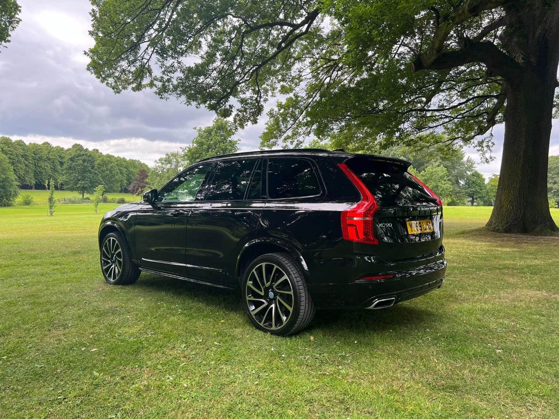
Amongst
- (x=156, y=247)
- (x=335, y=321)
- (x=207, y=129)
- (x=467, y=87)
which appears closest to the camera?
(x=335, y=321)

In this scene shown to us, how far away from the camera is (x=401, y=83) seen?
37.3 ft

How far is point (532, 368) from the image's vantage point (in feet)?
8.52

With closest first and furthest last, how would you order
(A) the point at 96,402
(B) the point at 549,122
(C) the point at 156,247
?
(A) the point at 96,402
(C) the point at 156,247
(B) the point at 549,122

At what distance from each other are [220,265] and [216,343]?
940 millimetres

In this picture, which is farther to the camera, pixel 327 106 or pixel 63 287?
pixel 327 106

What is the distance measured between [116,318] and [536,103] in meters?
12.2

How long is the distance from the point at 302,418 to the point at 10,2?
488 inches

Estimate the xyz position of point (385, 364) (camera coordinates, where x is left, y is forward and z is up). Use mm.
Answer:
(-820, 2688, -1201)

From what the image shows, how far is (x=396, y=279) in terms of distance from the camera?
2992mm

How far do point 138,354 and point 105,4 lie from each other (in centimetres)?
1012

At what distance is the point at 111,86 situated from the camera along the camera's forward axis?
12.4 m

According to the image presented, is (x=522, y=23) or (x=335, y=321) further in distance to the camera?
(x=522, y=23)

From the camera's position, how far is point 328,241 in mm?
2996

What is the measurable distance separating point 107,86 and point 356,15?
9.05 metres

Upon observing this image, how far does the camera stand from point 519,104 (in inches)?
412

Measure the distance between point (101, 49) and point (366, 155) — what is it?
10577 millimetres

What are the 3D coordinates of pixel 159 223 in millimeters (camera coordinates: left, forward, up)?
(1580, 4562, -181)

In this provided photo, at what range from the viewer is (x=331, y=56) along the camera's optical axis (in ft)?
48.5

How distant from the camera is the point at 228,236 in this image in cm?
373

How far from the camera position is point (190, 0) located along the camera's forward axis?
33.3 ft

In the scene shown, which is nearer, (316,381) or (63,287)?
(316,381)

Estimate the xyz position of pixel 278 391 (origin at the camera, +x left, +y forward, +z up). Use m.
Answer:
(0.01, 2.33, -1.22)
